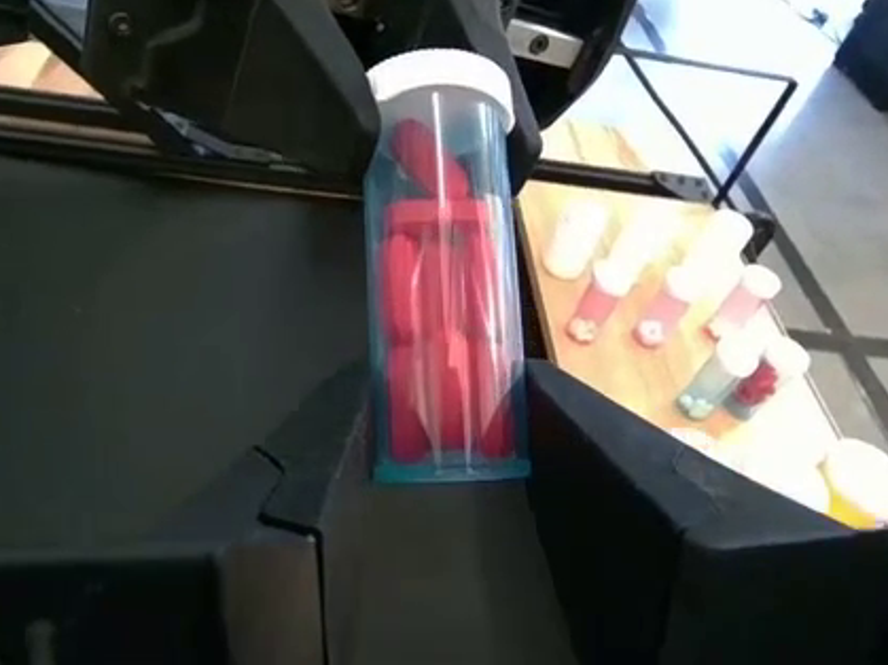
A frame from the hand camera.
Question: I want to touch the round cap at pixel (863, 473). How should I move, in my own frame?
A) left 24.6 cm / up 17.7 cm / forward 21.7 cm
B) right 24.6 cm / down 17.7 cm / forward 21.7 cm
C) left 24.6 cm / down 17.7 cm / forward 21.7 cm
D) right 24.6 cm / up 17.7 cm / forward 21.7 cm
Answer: B

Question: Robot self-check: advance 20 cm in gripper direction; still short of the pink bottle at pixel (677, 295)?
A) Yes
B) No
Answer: A

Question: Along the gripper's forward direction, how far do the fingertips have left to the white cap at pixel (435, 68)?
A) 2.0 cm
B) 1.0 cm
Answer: A

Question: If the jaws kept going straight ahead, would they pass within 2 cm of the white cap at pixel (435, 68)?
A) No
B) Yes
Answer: A

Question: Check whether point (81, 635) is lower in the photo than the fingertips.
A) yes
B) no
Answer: A

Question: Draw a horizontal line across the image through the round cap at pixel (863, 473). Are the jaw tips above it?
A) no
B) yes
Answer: B

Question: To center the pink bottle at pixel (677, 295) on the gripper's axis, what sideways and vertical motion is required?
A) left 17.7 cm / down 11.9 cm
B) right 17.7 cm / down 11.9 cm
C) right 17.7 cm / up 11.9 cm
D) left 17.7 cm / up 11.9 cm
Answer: B

